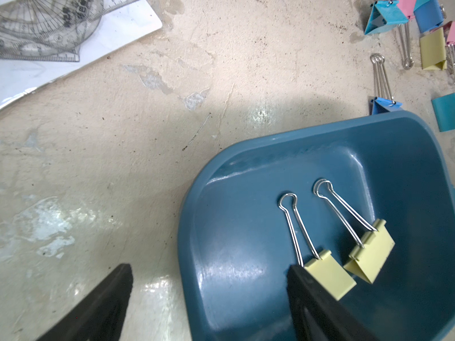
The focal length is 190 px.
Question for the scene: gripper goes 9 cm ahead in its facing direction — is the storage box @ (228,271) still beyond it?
no
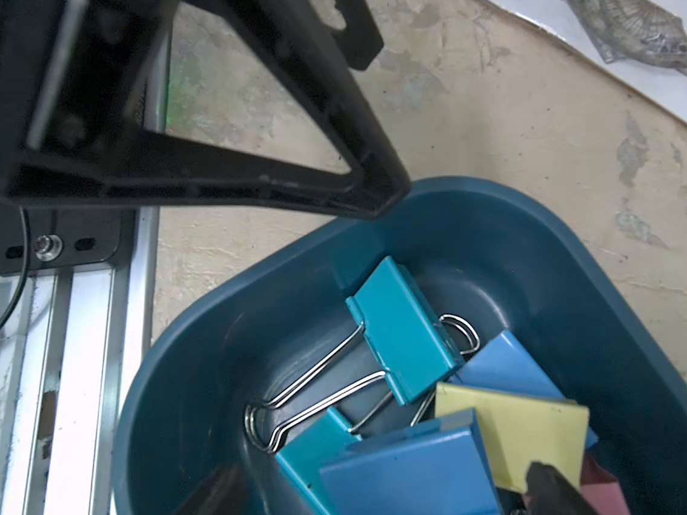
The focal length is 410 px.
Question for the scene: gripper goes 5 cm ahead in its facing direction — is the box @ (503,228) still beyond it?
yes
